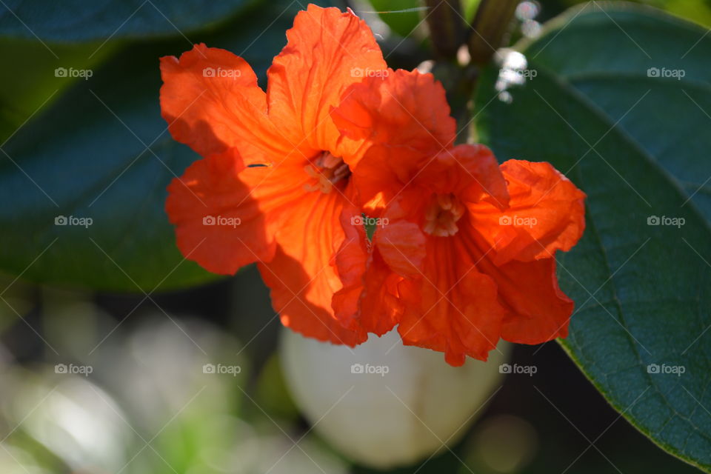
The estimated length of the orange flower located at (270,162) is 4 centimetres.
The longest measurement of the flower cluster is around 6 centimetres.
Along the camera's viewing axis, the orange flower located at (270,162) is 14 centimetres out.
